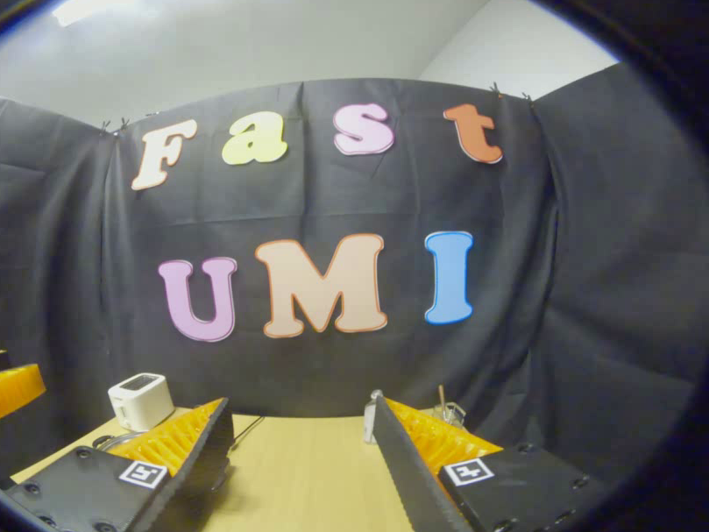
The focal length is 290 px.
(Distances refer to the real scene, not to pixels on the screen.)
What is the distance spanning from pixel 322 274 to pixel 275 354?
31.3 centimetres

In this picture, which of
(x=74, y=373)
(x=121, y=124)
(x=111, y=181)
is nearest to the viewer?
(x=74, y=373)

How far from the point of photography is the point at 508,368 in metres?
0.824

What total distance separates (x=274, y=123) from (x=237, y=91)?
0.924 ft

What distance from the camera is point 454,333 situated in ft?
2.684

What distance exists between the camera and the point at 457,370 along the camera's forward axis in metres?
0.814

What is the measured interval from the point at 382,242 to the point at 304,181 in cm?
31.4

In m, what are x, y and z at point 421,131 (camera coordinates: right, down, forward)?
(0.251, -0.518, 0.844)

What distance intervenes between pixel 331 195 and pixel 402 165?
0.257 m

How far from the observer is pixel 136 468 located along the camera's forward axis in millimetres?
44

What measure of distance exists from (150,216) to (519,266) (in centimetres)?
127.4

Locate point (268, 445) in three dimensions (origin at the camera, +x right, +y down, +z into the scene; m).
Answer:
(-0.216, 0.571, 0.605)

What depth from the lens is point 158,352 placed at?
753 mm

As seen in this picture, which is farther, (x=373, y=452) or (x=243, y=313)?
(x=243, y=313)

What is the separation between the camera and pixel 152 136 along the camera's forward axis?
0.791 meters

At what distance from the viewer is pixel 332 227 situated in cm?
81.1

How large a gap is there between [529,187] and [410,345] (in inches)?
30.18

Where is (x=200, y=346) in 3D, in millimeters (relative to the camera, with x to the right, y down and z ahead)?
(-491, 295, 768)

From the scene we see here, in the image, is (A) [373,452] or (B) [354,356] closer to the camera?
(A) [373,452]

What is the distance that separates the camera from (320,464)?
531 millimetres

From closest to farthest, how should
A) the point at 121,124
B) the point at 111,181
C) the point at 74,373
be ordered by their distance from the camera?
1. the point at 74,373
2. the point at 111,181
3. the point at 121,124

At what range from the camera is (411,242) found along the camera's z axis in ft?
2.690

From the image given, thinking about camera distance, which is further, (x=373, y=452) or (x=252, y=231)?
(x=252, y=231)
